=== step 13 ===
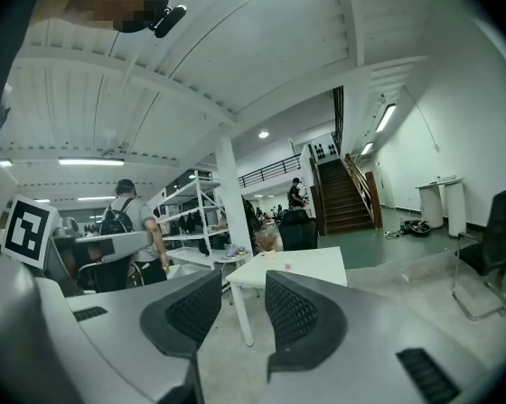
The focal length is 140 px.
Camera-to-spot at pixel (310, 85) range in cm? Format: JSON {"answer_cm": 135}
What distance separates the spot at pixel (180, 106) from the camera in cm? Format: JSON {"answer_cm": 152}
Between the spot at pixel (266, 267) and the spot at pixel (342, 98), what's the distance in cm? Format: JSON {"answer_cm": 389}
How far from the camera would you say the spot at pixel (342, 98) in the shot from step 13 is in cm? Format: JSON {"answer_cm": 247}
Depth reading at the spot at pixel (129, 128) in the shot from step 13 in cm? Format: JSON {"answer_cm": 147}
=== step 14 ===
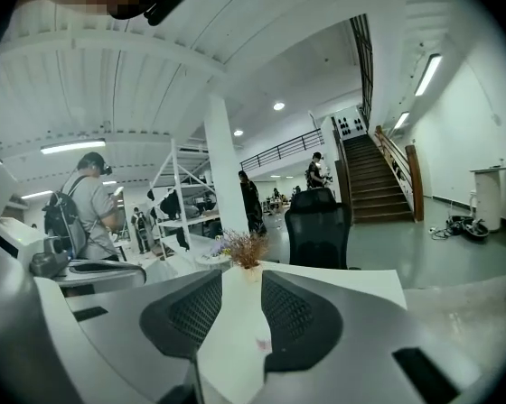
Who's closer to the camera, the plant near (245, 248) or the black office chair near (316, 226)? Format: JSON {"answer": "plant"}
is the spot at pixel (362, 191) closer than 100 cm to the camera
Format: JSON {"answer": false}
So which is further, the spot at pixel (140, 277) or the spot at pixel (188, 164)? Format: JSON {"answer": "spot at pixel (188, 164)"}
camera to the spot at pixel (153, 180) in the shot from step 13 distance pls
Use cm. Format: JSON {"answer_cm": 359}
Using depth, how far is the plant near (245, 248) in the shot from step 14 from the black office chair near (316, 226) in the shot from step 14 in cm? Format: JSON {"answer_cm": 66}
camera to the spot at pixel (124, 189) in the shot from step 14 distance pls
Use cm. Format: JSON {"answer_cm": 366}
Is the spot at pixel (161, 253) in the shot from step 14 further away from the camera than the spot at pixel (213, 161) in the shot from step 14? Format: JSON {"answer": true}
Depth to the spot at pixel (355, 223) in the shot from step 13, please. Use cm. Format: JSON {"answer_cm": 291}
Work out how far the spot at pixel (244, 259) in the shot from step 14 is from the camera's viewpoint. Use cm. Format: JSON {"answer_cm": 54}
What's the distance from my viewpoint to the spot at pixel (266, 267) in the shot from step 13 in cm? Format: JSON {"answer_cm": 102}
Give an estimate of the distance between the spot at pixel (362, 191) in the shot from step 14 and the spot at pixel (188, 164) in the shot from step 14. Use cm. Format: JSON {"answer_cm": 345}
